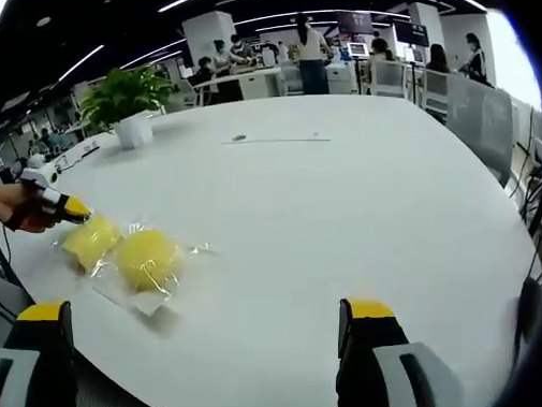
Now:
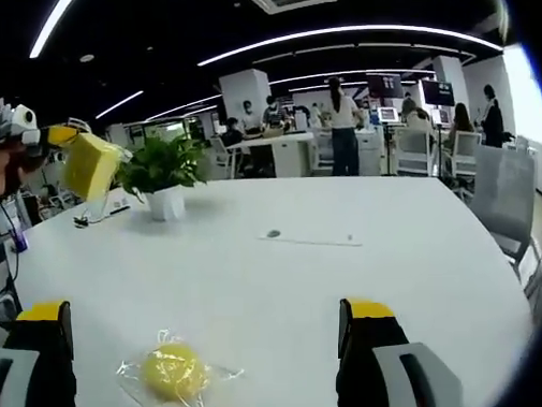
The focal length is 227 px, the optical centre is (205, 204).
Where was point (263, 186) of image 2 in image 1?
[229, 107]
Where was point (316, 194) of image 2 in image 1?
[281, 108]
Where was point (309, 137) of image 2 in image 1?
[277, 71]
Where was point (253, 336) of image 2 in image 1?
[225, 216]
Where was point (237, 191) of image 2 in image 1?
[204, 114]
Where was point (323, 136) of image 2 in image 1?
[291, 70]
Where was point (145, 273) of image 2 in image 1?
[117, 189]
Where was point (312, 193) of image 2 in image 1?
[278, 108]
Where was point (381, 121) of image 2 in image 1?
[351, 56]
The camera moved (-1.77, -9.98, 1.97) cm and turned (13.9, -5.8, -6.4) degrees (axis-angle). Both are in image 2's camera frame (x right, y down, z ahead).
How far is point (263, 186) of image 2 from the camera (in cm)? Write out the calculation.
Same point in image 1: (229, 107)
Lens distortion: too large to triangulate
Depth: about 105.6 cm
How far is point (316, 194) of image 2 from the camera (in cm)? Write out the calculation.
Same point in image 1: (281, 108)
Lens distortion: too large to triangulate
Depth: about 80.6 cm
